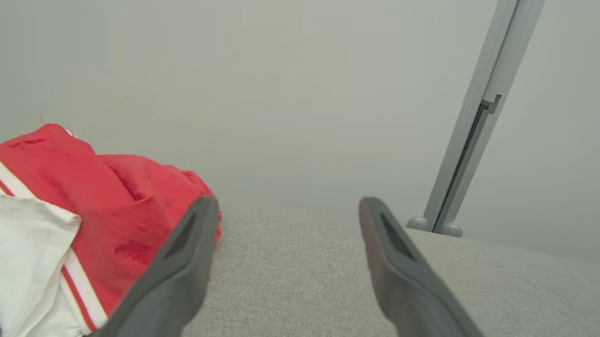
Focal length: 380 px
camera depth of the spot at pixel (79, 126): 737 mm.
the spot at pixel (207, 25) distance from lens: 646 mm.
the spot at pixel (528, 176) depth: 692 mm.
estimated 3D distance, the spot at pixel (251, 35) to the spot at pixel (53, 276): 510 mm.
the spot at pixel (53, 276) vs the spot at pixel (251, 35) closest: The spot at pixel (53, 276).
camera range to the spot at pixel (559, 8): 584 mm.
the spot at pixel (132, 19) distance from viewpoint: 652 mm.
